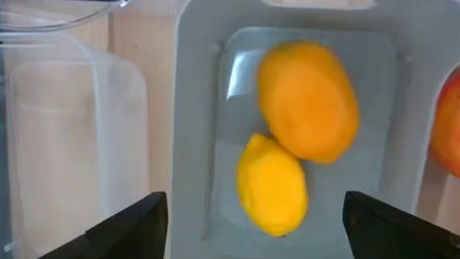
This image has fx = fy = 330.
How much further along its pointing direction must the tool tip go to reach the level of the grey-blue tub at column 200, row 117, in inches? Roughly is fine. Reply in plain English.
The grey-blue tub at column 200, row 117 lies ahead of the gripper tips, along the gripper axis, by 5 inches.

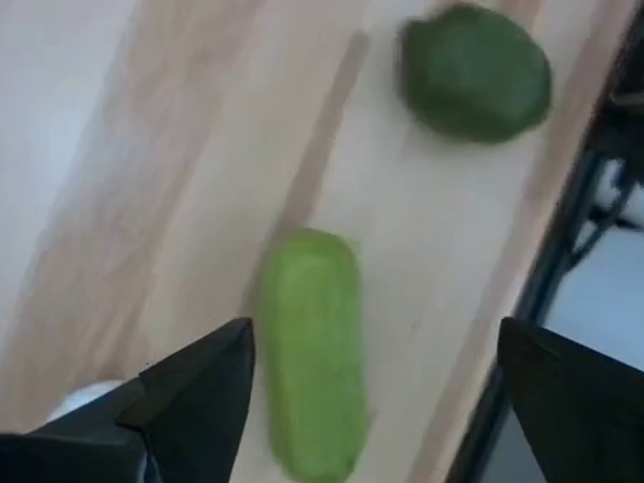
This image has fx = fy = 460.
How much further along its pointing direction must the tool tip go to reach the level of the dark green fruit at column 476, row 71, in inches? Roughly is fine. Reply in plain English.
The dark green fruit at column 476, row 71 lies ahead of the gripper tips, along the gripper axis, by 4 inches.

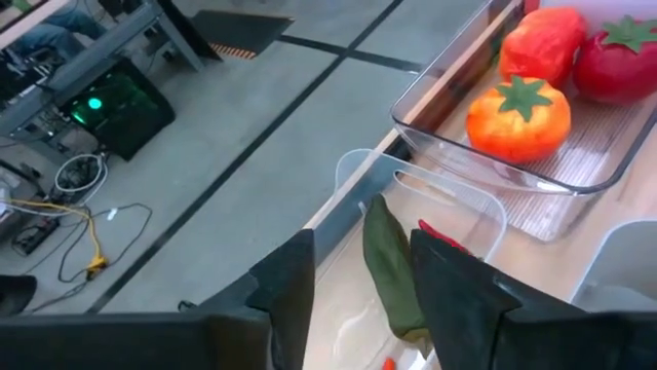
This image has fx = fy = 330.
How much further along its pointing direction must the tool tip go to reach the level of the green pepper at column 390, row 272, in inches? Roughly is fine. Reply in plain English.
The green pepper at column 390, row 272 lies ahead of the gripper tips, along the gripper axis, by 5 inches.

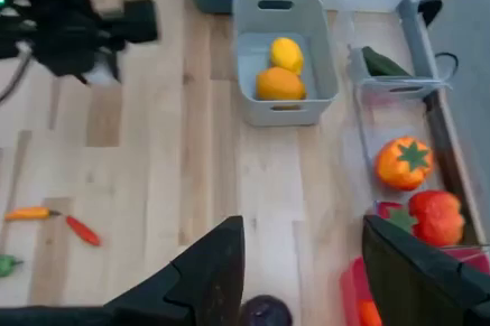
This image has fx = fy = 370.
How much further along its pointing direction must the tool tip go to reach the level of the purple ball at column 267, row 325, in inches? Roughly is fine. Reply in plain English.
The purple ball at column 267, row 325 lies ahead of the gripper tips, along the gripper axis, by 9 inches.

